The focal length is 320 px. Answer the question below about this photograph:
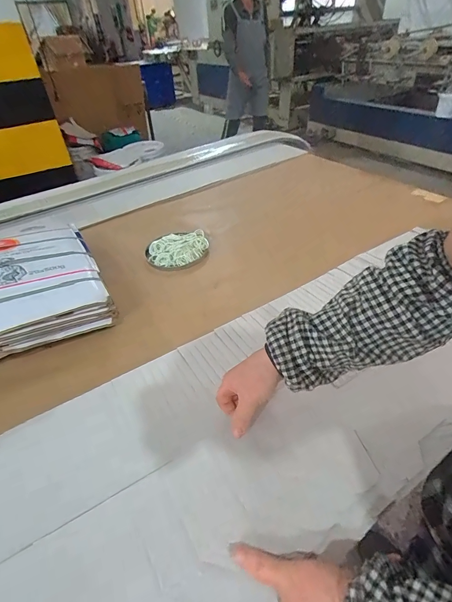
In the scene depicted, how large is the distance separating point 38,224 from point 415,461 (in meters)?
1.111

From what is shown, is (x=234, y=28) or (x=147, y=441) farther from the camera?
(x=234, y=28)

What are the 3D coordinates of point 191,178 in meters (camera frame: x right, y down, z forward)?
(-0.134, -0.479, 1.252)

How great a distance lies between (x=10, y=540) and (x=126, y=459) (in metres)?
0.144

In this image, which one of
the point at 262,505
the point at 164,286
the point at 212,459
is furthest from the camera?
the point at 164,286

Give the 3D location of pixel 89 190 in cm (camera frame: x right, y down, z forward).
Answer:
(-46.6, -37.6, 109.2)

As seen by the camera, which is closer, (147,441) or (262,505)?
(262,505)

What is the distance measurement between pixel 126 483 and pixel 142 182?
1.015 m

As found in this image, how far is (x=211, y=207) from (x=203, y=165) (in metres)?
0.348

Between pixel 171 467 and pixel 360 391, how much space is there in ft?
0.949

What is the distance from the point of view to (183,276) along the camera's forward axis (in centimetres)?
77.0

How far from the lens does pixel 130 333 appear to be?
673 millimetres

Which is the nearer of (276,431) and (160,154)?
(276,431)

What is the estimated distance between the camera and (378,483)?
38.9cm

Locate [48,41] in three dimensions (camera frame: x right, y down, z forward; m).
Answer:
(-1.121, -1.638, 2.016)

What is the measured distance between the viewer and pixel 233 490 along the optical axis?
15.35 inches

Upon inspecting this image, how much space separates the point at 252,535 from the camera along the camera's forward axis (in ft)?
1.166

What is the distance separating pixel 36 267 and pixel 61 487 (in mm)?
423

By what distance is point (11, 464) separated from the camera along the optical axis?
0.440 m

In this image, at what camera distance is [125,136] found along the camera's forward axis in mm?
2012

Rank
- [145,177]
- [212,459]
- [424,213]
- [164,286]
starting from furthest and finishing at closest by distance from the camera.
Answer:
[145,177] → [424,213] → [164,286] → [212,459]

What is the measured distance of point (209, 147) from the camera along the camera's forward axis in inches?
52.06

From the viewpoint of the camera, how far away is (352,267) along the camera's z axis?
0.730 meters
